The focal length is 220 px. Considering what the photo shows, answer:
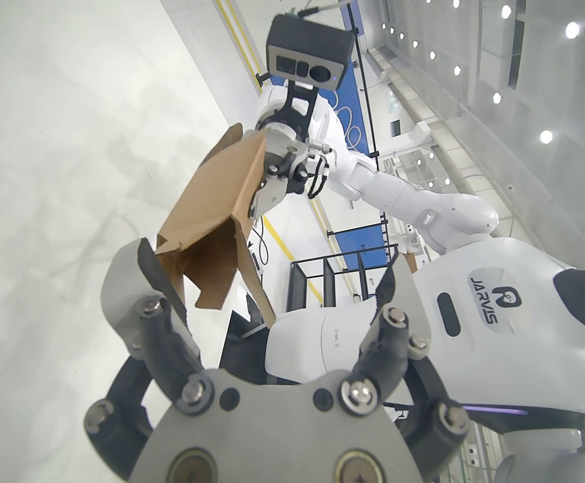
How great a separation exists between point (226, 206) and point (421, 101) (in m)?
6.502

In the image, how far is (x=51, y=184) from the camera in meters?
0.220

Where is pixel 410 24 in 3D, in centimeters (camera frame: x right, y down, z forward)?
(280.5, -472.3, 426.3)

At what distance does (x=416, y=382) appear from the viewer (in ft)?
0.250

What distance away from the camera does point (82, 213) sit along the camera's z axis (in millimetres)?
245

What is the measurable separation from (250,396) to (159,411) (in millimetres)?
329

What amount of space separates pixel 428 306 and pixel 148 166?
51.7cm

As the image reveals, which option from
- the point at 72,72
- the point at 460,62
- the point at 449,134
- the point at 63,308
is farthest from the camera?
the point at 449,134

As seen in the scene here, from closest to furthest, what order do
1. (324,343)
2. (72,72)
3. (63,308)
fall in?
(63,308)
(72,72)
(324,343)

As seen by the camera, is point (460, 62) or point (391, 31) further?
point (391, 31)

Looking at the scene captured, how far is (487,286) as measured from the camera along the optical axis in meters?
0.301

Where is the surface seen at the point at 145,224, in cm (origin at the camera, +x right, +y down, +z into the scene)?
(-20.0, -3.1, 32.2)

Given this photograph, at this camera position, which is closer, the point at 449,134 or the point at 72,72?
the point at 72,72

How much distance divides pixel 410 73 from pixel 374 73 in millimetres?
786

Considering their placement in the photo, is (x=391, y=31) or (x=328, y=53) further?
(x=391, y=31)

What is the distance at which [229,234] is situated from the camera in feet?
0.610

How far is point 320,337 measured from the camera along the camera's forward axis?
0.509 meters

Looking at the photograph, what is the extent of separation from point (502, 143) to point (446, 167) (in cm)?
118.3

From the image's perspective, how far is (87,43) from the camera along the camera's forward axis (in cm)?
26.8

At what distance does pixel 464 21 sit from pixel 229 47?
13.042ft

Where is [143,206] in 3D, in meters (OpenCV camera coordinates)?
(-0.205, -0.059, 0.324)

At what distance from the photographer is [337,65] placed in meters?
0.164

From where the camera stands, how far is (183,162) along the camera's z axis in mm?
416
